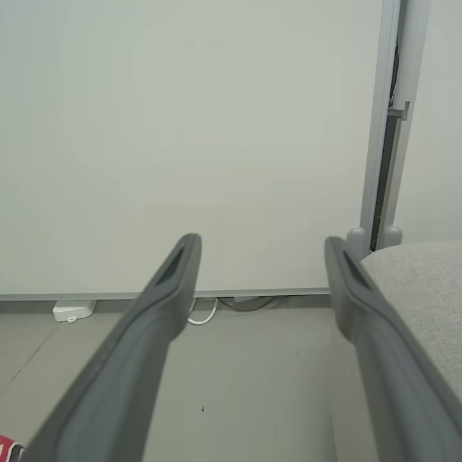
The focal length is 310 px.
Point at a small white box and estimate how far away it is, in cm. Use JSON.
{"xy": [75, 310], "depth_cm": 80.9}
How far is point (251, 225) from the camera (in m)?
0.696
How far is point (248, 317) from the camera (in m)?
0.800
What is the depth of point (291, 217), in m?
0.687
